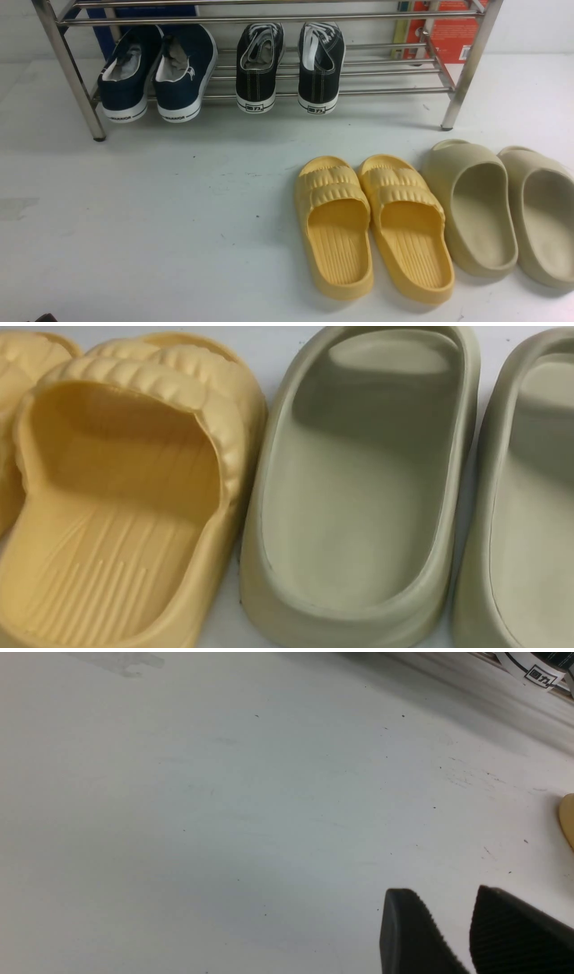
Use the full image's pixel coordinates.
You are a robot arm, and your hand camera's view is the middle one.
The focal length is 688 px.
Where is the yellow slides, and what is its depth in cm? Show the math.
Pixel: (120, 526)
Opposite edges: (26, 501), (232, 544)
Size in the image = sqrt((232 - 26)^2 + (544 - 501)^2) = 210 px
Real size: about 9.3 cm
Distance from the camera = focal length * real size / size in the image = 688 * 9.3 / 210 = 30.5 cm
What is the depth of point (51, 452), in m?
0.325
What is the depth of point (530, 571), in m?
0.280
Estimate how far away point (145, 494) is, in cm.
32.2
